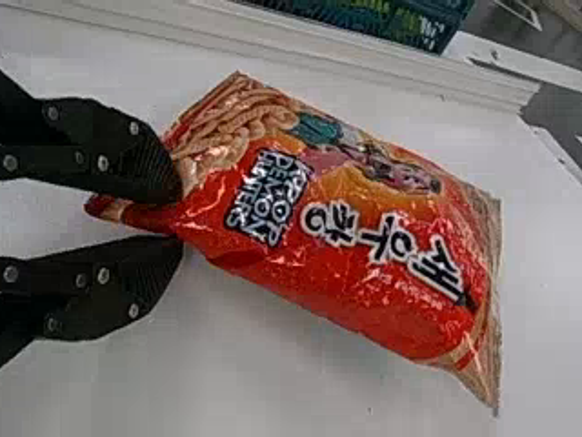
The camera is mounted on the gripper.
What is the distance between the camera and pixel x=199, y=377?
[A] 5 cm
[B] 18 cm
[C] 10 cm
[B]
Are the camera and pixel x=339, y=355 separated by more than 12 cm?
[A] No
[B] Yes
[B]
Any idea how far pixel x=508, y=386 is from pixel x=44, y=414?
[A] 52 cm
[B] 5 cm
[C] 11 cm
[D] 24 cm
[D]
